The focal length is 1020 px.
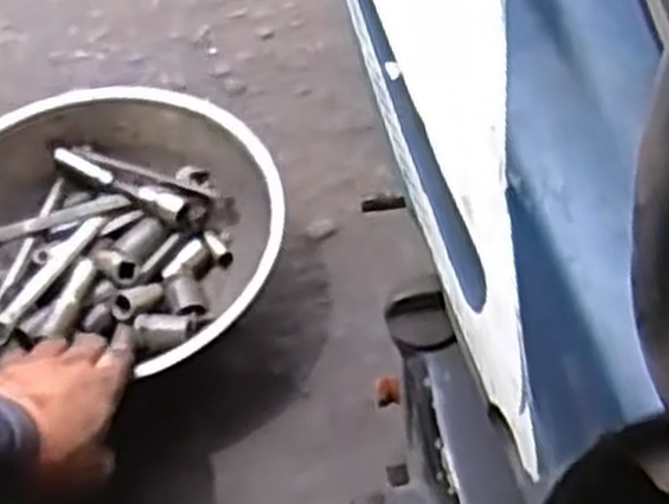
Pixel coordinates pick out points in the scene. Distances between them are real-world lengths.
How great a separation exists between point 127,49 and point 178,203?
245mm

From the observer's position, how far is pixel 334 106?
3.107 feet

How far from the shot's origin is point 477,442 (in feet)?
1.120

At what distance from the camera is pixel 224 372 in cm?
76.8

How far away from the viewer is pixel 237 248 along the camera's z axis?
818 millimetres

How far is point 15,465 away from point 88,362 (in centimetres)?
10.4

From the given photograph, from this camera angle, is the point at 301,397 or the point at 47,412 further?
the point at 301,397

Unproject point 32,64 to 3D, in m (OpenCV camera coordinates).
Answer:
(-0.283, -0.176, 0.972)

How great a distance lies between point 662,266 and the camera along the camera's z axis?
198 millimetres

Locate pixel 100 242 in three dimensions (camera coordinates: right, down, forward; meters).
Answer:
(-0.181, -0.007, 0.808)

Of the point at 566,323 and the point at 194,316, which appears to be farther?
the point at 194,316

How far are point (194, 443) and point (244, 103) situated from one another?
0.350 metres

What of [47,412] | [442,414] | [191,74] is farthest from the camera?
[191,74]

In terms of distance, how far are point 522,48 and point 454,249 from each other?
0.212ft

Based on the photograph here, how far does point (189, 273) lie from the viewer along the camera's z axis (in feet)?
2.615

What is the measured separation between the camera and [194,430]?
0.736m

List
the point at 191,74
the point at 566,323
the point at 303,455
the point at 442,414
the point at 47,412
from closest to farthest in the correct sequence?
the point at 566,323 → the point at 442,414 → the point at 47,412 → the point at 303,455 → the point at 191,74

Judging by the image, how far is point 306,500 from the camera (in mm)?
706

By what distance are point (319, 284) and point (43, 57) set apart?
1.192 feet

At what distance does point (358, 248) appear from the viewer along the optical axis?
83.9 cm

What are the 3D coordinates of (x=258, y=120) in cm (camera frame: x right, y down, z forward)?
(-7.0, -12.0, 93.3)

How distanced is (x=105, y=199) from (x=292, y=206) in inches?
5.93

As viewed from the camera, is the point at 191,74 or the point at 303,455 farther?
the point at 191,74
